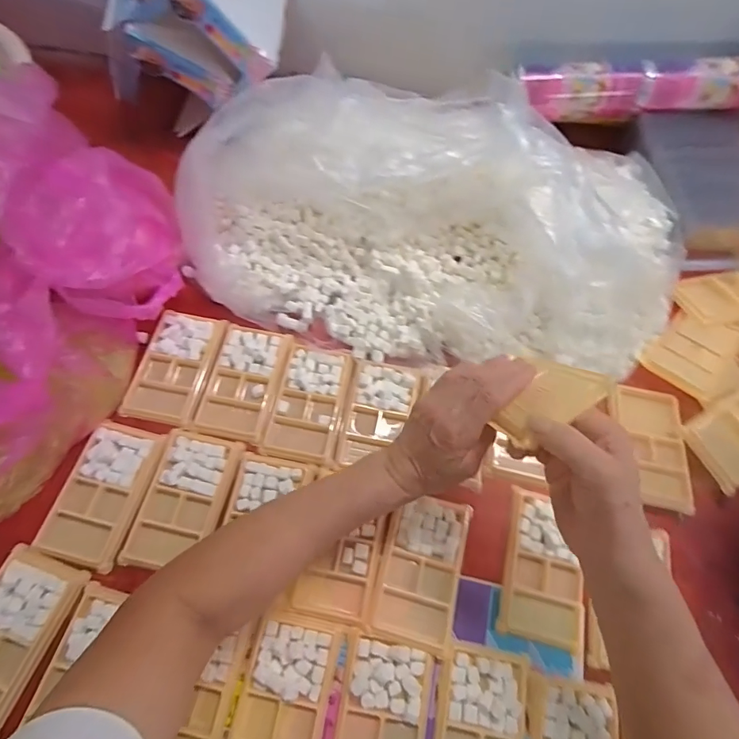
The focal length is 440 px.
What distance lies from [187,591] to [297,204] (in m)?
0.454

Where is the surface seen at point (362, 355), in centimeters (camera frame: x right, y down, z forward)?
(-0.8, -1.6, 52.7)

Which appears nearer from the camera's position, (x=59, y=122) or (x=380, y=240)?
(x=59, y=122)

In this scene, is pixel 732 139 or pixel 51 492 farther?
pixel 732 139

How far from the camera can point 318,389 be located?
1.666 ft

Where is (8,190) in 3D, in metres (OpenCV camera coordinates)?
(-0.314, -0.156, 0.386)

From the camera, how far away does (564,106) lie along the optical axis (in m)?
0.622

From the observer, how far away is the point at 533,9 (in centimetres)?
74.6

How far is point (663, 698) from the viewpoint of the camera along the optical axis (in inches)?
11.18

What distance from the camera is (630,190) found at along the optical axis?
1.865 feet

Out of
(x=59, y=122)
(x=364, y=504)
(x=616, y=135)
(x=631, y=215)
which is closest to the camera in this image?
(x=364, y=504)

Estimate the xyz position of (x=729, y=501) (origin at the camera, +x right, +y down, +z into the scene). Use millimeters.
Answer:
(384, 141, 474)

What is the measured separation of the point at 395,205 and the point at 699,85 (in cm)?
44.2

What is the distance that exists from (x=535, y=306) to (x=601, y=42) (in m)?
0.543

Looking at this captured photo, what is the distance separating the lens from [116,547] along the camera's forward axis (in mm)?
433

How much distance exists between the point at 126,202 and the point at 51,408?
0.220m

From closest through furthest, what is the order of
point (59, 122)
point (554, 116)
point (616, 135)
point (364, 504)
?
point (364, 504) < point (59, 122) < point (554, 116) < point (616, 135)

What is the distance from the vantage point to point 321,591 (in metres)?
0.425

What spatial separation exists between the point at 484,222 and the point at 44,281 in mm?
503

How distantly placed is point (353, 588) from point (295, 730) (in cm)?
11.8

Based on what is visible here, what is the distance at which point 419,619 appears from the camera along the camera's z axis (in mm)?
410

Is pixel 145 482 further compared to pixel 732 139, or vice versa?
pixel 732 139

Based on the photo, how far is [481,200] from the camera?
0.585 m
